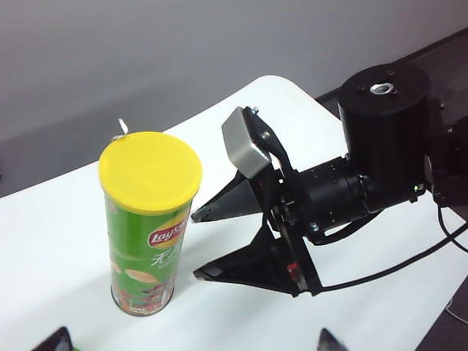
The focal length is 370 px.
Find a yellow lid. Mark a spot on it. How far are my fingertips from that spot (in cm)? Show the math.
Where the fingertips would meet: at (192, 342), depth ≈ 9.5 cm
Yellow lid: at (149, 170), depth ≈ 25.5 cm
Ahead = object depth − fingertip depth = 25.5 − 9.5 = 16.0 cm
Right of the fingertips ≈ -4.5 cm
Down from the fingertips ≈ -5.2 cm
Total distance = √(ahead² + right² + down²) = √(16.0² + (-4.5)² + (-5.2)²) = 17.4 cm
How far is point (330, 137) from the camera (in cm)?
63.8
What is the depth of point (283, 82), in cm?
70.6
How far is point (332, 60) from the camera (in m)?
1.502
